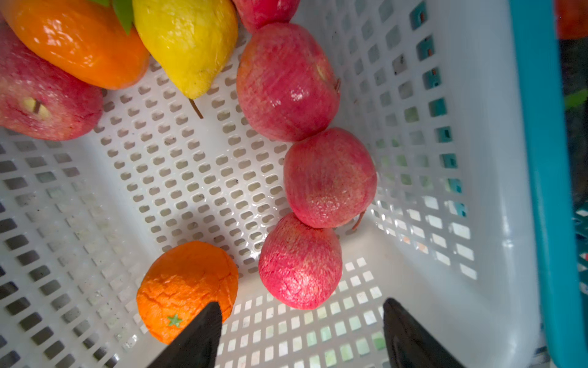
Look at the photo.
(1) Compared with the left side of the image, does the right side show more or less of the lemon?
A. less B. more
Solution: A
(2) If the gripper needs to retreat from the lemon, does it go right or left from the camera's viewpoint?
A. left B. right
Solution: B
